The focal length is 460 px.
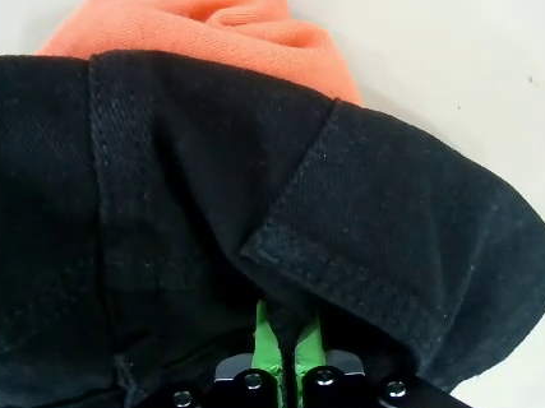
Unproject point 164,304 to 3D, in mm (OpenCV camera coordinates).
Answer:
(-32, 30, 131)

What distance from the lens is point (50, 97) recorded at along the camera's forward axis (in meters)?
0.110

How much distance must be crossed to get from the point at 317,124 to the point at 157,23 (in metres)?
0.056

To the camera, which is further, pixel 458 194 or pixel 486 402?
pixel 486 402

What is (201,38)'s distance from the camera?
5.04 inches

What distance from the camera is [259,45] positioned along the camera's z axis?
131 mm

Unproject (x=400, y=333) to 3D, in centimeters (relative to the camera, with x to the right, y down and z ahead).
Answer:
(3.5, 3.6, 12.0)

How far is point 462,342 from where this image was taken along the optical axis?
0.467 ft

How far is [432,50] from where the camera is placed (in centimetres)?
19.2

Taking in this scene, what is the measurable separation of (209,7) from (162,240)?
0.073 meters

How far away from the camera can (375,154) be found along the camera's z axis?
12.4cm

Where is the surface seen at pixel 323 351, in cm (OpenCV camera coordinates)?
(1.3, 3.9, 11.8)

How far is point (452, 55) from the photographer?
0.636 ft

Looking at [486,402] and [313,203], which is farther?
[486,402]

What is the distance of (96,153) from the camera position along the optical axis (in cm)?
11.5

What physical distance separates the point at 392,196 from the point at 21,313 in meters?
0.112

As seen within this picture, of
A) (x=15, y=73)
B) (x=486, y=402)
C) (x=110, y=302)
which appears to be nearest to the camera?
(x=15, y=73)

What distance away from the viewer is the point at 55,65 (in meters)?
0.109

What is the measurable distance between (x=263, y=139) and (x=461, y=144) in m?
0.131

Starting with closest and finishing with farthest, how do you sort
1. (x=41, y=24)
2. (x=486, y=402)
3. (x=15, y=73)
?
(x=15, y=73) < (x=41, y=24) < (x=486, y=402)

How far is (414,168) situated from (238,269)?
0.057 meters
